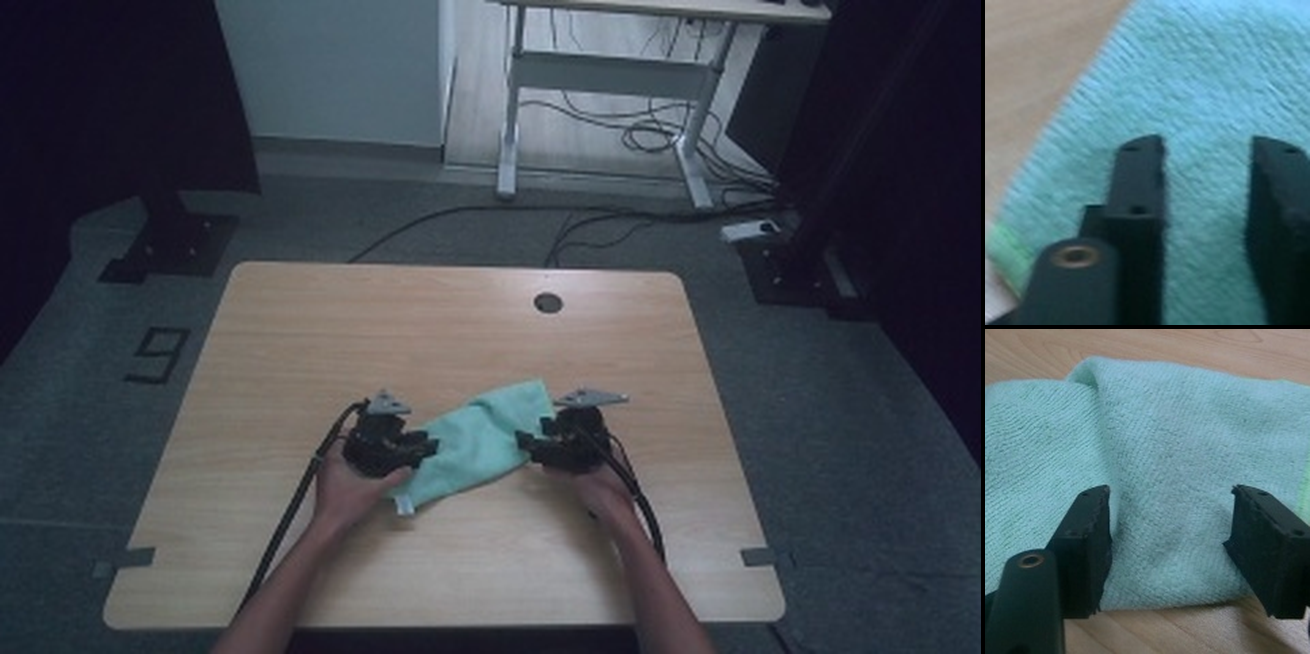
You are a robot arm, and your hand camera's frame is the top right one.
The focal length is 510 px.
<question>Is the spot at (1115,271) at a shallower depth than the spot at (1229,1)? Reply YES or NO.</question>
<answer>YES.</answer>
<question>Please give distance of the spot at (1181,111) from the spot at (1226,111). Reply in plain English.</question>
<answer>I'd say 10 millimetres.</answer>
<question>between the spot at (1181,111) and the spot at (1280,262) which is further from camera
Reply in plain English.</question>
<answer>I think the spot at (1181,111).</answer>
